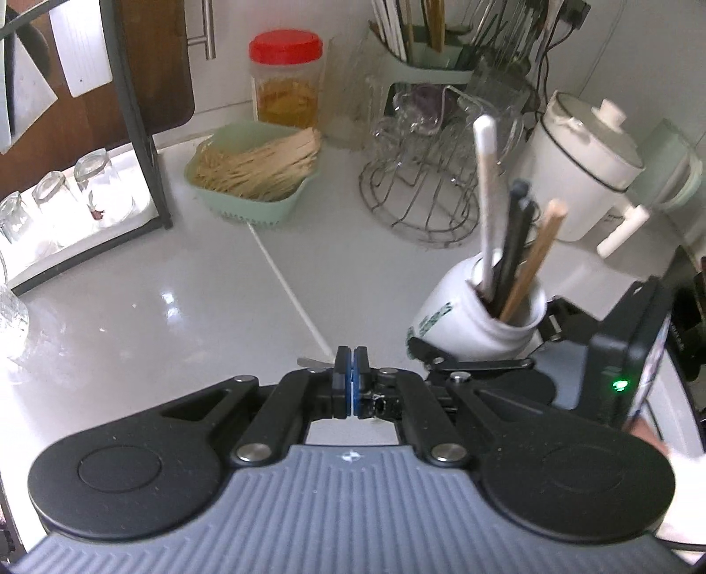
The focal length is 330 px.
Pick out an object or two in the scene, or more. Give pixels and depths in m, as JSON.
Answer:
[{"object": "white counter", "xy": [177, 287], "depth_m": 0.315}]

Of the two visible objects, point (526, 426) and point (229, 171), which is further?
point (229, 171)

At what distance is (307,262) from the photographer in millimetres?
357

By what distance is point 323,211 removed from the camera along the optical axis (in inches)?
15.74

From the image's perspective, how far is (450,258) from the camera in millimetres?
394

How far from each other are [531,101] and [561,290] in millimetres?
363

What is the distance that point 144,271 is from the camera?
317 millimetres

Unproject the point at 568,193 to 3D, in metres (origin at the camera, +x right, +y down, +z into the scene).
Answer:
(0.297, -0.118, 0.376)

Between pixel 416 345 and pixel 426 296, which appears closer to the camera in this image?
pixel 416 345

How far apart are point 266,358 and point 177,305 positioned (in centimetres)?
10.9

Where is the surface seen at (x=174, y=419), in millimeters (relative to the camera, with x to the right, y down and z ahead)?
(-42, 33, 65)

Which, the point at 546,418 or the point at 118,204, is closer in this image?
the point at 546,418

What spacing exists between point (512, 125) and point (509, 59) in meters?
0.21

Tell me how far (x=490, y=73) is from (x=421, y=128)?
20.9 centimetres

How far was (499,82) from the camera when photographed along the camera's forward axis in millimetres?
388

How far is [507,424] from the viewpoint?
2.60 inches

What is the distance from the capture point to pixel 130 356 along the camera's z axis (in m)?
0.27

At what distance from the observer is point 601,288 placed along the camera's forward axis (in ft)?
1.38
